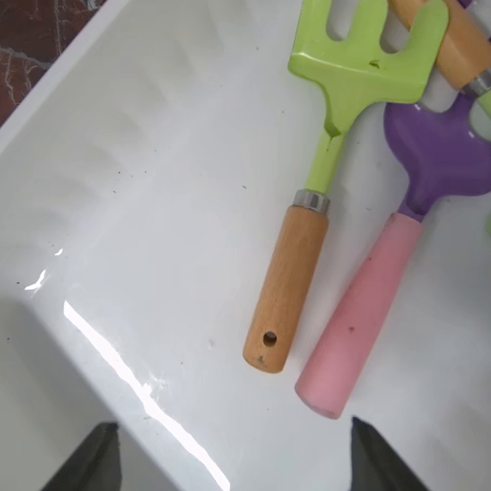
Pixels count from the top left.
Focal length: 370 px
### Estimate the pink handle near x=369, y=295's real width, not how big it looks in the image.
23 millimetres

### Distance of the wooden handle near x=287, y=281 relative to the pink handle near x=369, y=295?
41 millimetres

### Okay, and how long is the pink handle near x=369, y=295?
101 millimetres

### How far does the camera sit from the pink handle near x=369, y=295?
181 millimetres

